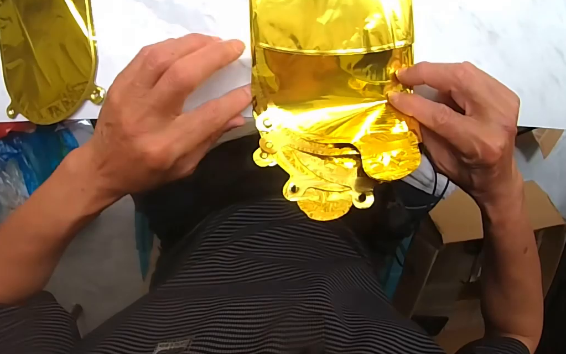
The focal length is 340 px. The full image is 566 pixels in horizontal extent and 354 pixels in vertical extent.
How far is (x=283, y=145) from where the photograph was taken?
262mm

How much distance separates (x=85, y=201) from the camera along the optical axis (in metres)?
0.251

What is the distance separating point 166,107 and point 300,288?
0.607 feet

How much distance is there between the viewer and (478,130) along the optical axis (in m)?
0.219

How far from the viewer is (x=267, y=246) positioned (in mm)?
360

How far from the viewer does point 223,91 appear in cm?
26.2

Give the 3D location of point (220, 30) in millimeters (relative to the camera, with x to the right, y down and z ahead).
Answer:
(-46, -114, 246)

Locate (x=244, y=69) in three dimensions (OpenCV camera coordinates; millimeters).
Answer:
(-29, -85, 262)

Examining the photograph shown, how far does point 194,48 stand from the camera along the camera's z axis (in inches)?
7.89

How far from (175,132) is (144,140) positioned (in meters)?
0.021

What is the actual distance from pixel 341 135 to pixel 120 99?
163mm

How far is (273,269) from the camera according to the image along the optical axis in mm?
326

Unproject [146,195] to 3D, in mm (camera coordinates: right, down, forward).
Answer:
(-210, 31, 500)

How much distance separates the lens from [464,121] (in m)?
0.225

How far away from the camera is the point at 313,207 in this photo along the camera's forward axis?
243mm
